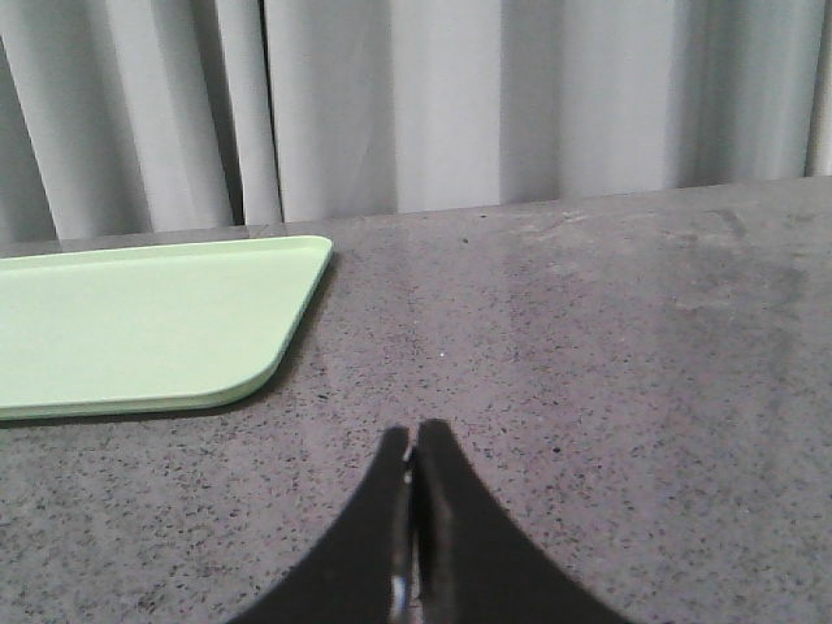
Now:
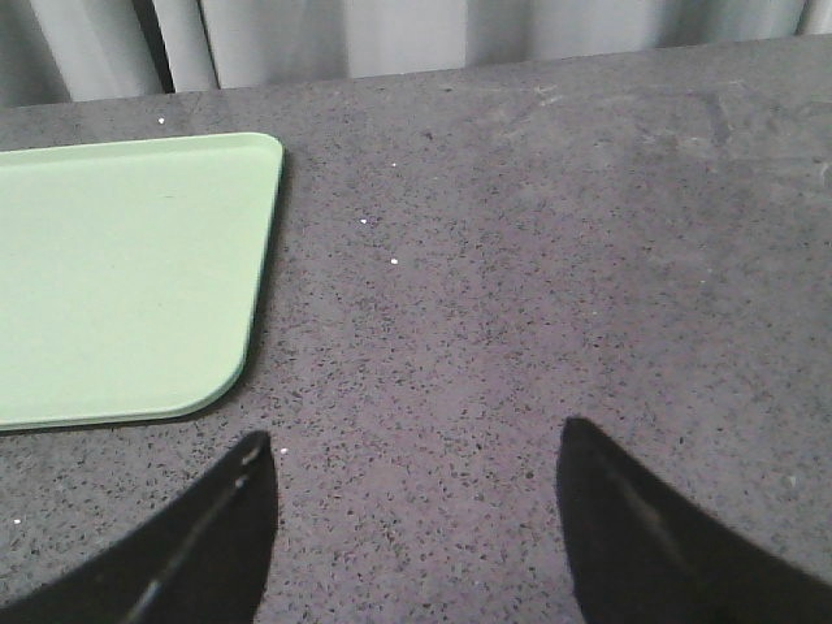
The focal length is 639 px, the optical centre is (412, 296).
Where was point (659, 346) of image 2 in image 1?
[691, 360]
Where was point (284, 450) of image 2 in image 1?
[303, 434]
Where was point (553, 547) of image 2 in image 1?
[582, 503]
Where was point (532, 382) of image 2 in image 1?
[560, 386]
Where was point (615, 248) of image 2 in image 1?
[642, 300]
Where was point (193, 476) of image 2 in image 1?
[212, 453]
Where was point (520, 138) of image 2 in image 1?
[549, 239]
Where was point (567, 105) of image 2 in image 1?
[592, 221]
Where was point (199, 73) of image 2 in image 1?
[267, 210]
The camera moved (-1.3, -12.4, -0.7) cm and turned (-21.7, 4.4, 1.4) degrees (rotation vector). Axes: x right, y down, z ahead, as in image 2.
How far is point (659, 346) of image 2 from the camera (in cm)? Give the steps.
Match in image 1: (691, 360)
Lens distortion: small
With the camera's turn undone = (691, 360) rotated by (21.7, -4.4, -1.4) degrees = (641, 108)
Shift in y = 108 - 346 = -238 px
Pixels from centre = 108 - 296 = -188 px
Depth = (focal length · move down - pixels from centre · move ahead) / shift = (639 · (-12.4) - (-188) · (-0.7)) / (-238) = (-7923.6 - 131.6) / (-238) = -8055.2 / (-238) = 33.8 cm
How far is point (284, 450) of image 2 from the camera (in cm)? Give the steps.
Match in image 1: (303, 434)
Lens distortion: small
With the camera's turn undone = (303, 434) rotated by (21.7, -4.4, -1.4) degrees = (253, 192)
Shift in y = 192 - 450 = -258 px
Pixels from centre = 192 - 296 = -104 px
Depth = (focal length · move down - pixels from centre · move ahead) / shift = (639 · (-12.4) - (-104) · (-0.7)) / (-258) = (-7923.6 - 72.8) / (-258) = -7996.4 / (-258) = 31.0 cm
